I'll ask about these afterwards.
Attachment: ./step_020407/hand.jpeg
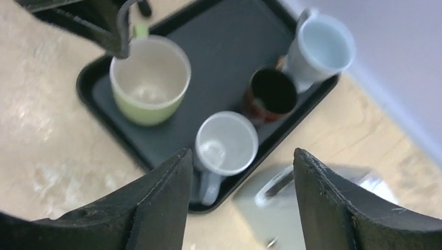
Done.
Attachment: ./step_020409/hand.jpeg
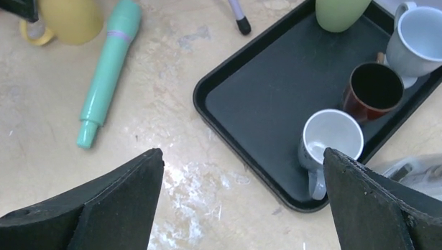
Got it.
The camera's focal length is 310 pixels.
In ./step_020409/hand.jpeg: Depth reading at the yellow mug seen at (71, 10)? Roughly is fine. About 18 inches.
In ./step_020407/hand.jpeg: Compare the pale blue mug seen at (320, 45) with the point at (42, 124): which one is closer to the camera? The point at (42, 124).
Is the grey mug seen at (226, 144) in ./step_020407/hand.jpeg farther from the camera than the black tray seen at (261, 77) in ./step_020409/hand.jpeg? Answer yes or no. No.
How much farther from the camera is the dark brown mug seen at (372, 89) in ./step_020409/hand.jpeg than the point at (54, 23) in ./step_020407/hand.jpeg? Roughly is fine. 7 inches.
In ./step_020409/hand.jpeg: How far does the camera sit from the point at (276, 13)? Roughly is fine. About 20 inches.
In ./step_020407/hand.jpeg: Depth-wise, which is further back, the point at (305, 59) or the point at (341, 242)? The point at (305, 59).
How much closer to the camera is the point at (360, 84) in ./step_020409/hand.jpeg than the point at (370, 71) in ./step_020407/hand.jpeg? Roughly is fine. 5 inches.
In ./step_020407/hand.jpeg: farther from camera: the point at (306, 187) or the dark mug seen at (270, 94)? The dark mug seen at (270, 94).
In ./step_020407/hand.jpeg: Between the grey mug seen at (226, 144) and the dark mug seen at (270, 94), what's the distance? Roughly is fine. About 4 inches.
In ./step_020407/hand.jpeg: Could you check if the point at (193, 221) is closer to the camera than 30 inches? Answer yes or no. Yes.
